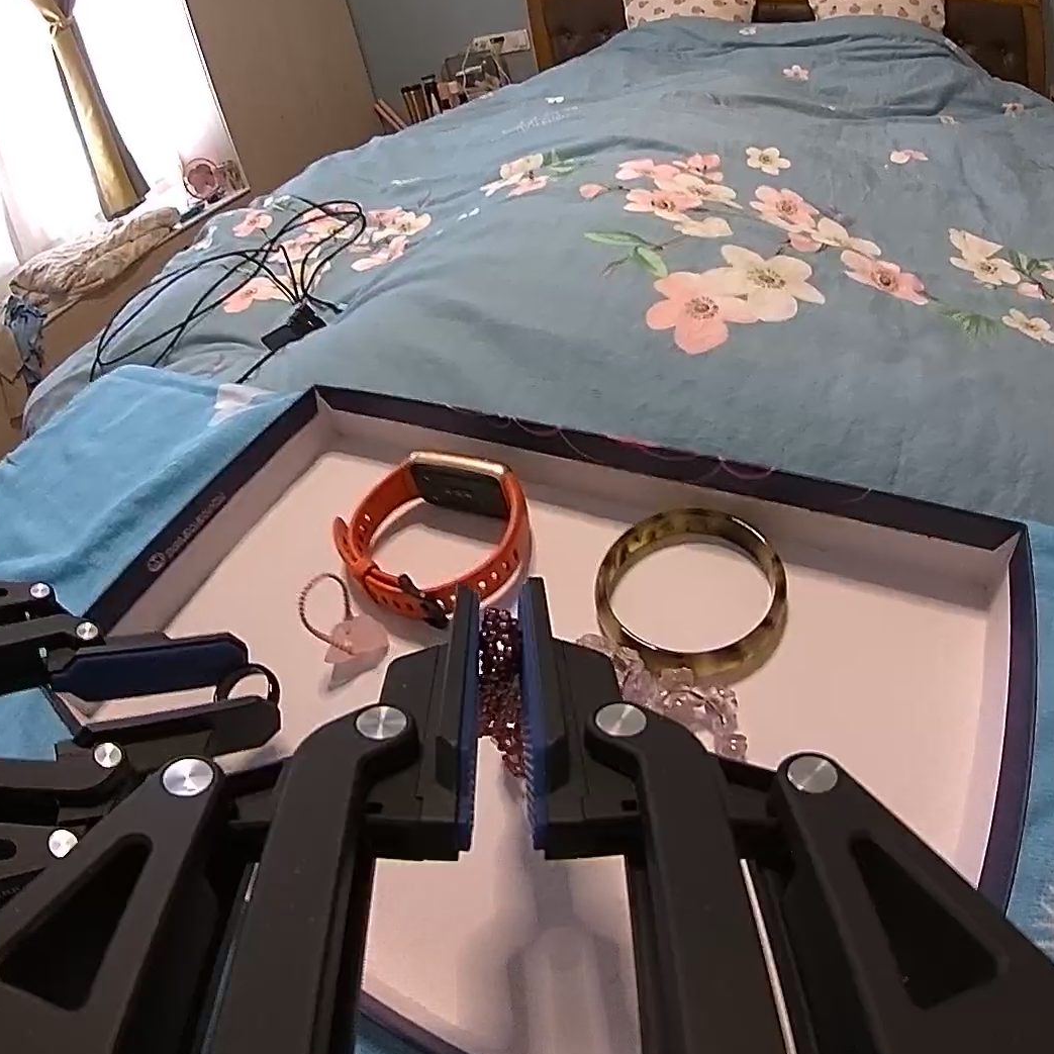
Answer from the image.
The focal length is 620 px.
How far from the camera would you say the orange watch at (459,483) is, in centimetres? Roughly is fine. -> The orange watch at (459,483) sits about 23 cm away.
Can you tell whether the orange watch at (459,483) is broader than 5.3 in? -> no
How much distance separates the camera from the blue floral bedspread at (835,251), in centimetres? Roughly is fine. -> Close to 48 cm.
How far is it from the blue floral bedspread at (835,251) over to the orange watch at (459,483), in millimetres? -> Roughly 450 mm in a straight line.
